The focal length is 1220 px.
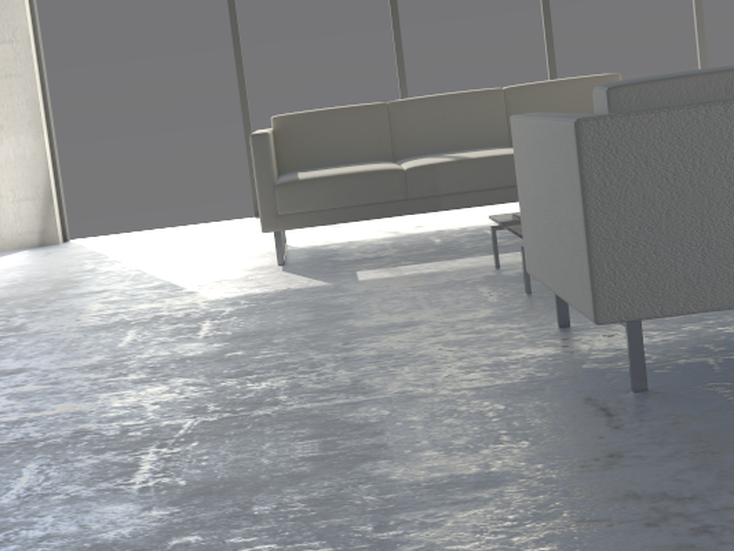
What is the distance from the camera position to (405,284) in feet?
14.6

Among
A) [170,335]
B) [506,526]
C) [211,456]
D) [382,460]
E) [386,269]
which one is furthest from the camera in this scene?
[386,269]

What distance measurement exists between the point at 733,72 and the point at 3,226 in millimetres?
5900

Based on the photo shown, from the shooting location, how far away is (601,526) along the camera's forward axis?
1.91 meters

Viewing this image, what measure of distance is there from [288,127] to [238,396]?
9.97 ft

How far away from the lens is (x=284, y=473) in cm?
236

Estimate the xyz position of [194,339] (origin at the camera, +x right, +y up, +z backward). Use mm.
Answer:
(-545, -203, -3851)

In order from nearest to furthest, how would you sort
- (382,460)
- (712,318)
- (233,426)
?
(382,460) → (233,426) → (712,318)

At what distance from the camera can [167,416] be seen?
9.50 ft

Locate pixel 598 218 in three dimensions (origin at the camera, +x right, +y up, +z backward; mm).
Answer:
(482, 120, -2588)

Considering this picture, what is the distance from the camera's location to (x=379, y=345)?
3.45m

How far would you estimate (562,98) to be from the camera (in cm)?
594

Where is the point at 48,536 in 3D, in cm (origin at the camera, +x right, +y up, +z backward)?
(-56, -46, -213)

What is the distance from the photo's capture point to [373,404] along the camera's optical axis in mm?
2801

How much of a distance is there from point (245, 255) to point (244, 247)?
370mm

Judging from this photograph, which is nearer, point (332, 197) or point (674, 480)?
point (674, 480)

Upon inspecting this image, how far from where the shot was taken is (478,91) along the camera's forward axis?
5925 mm

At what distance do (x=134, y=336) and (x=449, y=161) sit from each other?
189cm

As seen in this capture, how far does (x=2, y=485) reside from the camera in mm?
2475

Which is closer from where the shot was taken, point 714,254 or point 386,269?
point 714,254

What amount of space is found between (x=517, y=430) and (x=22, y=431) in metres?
1.21

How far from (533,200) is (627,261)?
58cm

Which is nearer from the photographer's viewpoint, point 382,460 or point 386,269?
point 382,460
